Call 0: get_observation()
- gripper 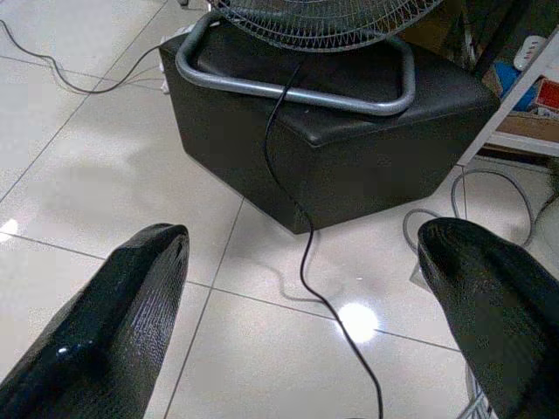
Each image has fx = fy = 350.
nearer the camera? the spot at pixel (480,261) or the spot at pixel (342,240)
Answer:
The spot at pixel (480,261).
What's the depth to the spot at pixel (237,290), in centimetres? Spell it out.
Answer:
Seventy-five centimetres.
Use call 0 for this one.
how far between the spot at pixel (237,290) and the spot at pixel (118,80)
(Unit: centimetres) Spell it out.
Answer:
Seventy-six centimetres.
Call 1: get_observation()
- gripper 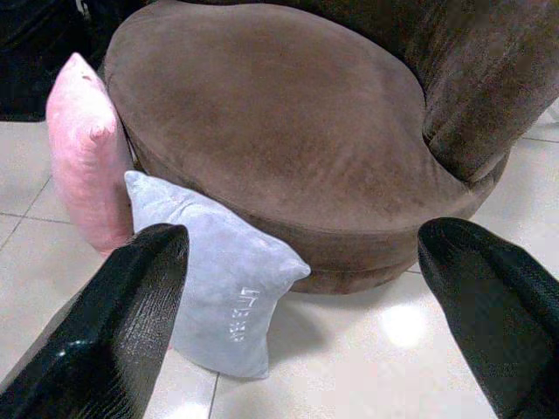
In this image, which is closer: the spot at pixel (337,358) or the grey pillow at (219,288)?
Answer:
The grey pillow at (219,288).
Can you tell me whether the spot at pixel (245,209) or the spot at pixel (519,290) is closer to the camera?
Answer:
The spot at pixel (519,290).
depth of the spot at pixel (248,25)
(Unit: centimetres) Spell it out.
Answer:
Seventy-two centimetres.
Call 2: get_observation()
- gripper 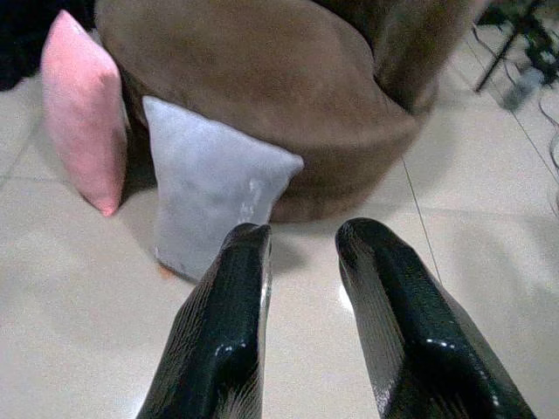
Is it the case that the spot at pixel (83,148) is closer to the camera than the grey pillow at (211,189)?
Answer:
No.
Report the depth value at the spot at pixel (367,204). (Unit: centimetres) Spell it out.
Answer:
One hundred three centimetres.
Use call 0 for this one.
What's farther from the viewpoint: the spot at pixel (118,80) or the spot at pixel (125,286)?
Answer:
The spot at pixel (118,80).
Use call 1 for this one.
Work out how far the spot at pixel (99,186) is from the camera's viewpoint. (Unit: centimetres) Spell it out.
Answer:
Sixty-five centimetres.
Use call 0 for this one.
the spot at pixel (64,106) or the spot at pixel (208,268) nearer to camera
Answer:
The spot at pixel (208,268).
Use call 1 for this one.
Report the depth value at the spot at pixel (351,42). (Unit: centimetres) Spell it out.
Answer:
Seventy-three centimetres.
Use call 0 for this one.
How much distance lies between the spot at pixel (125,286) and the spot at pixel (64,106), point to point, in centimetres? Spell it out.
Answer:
One hundred fourteen centimetres.
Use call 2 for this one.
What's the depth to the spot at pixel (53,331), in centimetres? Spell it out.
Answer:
Seventy-three centimetres.
